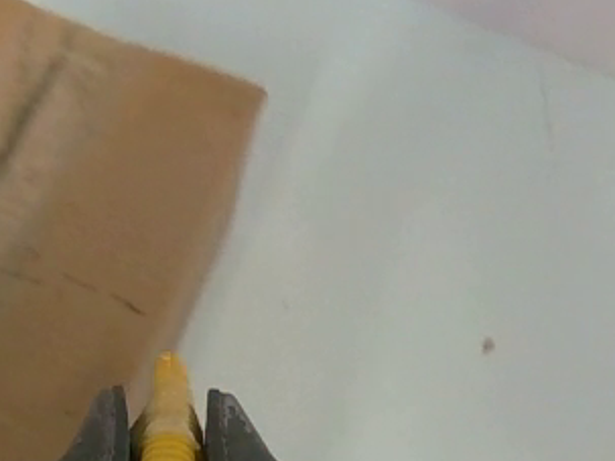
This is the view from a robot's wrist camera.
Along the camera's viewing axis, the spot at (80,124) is 30 cm out.
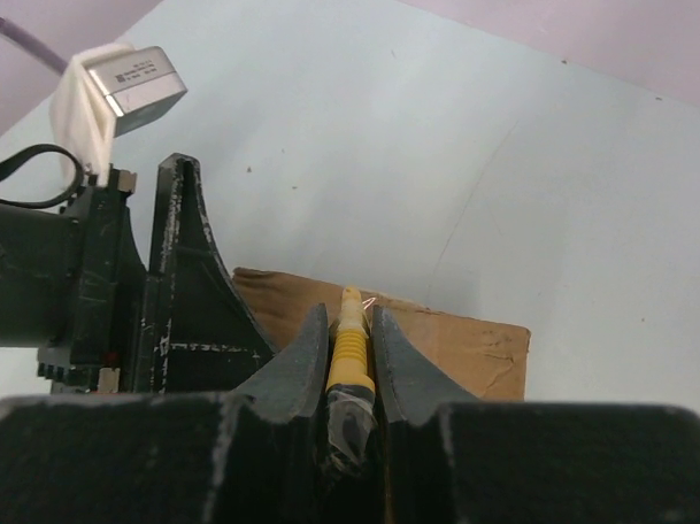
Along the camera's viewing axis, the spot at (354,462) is 8 cm out.
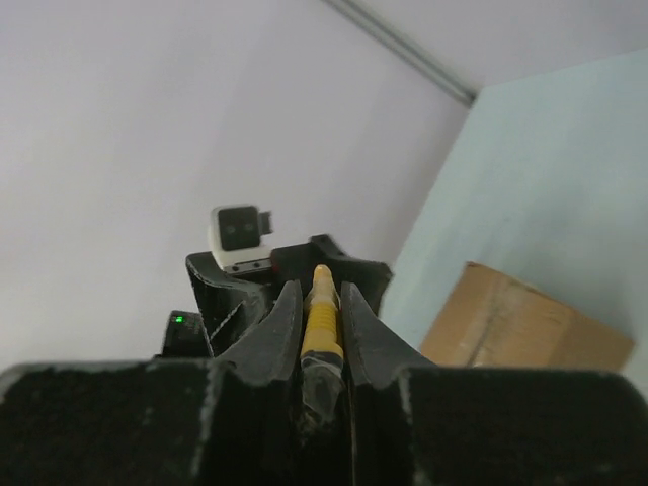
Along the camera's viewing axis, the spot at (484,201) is 69 cm out.
